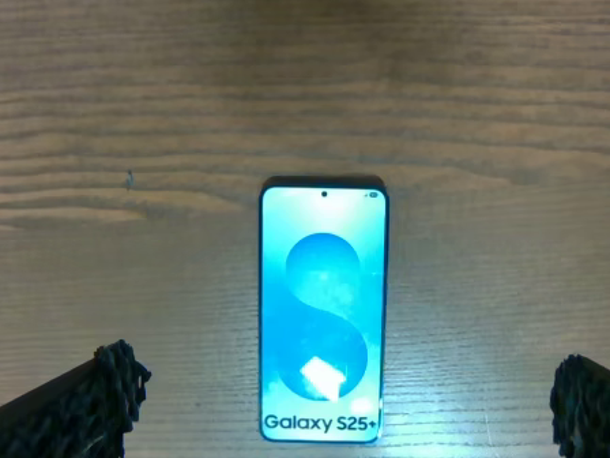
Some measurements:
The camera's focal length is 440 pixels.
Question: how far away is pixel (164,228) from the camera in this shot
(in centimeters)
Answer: ~27.2 cm

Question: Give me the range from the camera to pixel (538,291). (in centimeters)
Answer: ~26.0 cm

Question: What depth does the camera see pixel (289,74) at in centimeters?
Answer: ~25.7 cm

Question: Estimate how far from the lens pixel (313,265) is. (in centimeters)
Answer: ~25.9 cm

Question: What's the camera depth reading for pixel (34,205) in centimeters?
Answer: ~27.6 cm

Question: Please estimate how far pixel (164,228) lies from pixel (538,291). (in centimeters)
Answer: ~23.0 cm

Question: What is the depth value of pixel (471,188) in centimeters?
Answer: ~25.6 cm

